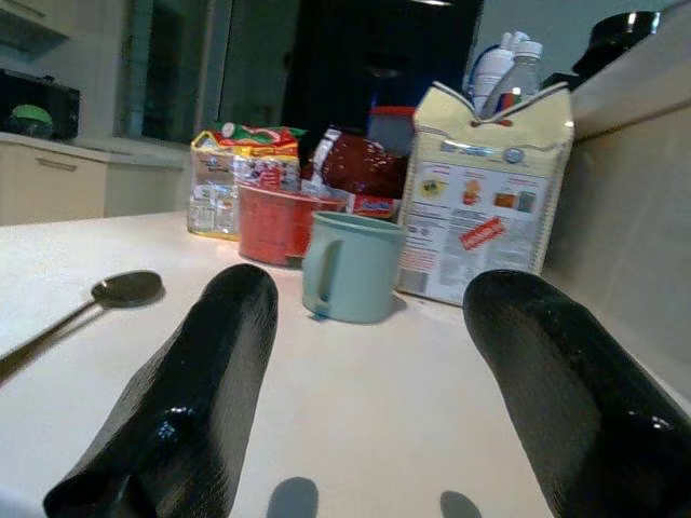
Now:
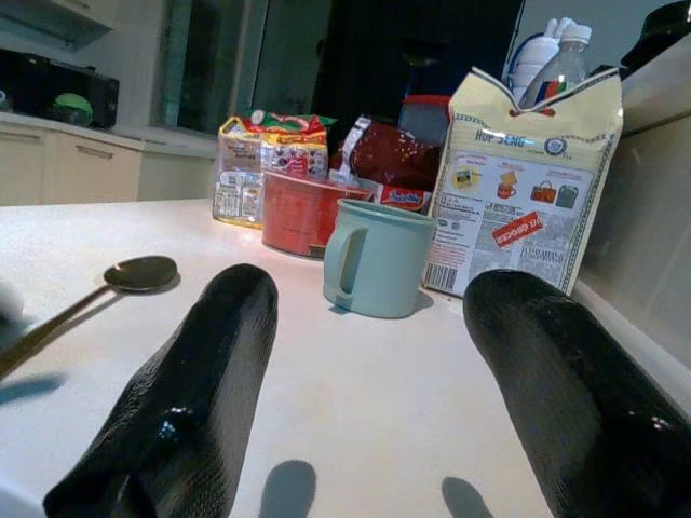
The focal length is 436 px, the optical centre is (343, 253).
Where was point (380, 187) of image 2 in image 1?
[352, 196]
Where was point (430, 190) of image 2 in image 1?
[399, 198]
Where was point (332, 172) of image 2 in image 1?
[304, 182]
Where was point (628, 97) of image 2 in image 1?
[578, 108]
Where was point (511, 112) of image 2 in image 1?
[472, 123]
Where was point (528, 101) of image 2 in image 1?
[488, 112]
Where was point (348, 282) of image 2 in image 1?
[326, 291]
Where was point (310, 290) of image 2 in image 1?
[289, 300]
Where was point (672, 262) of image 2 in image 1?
[619, 260]
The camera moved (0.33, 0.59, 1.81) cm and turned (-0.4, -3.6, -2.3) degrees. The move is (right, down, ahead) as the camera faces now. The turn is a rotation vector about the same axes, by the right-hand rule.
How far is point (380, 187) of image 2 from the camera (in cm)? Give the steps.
Match in image 1: (352, 196)
Lens distortion: small
With the camera's turn undone = (352, 196) rotated by (0.4, 3.6, 2.3) degrees = (382, 194)
Disparity in y = 194 − 187 = 7 px, too small to triangulate
Estimated depth ≈ 51.5 cm
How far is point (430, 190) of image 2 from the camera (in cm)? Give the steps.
Match in image 1: (399, 198)
Lens distortion: small
With the camera's turn undone = (399, 198) rotated by (0.4, 3.6, 2.3) degrees = (429, 197)
Disparity in y = 197 − 190 = 7 px, too small to triangulate
Estimated depth ≈ 53.5 cm
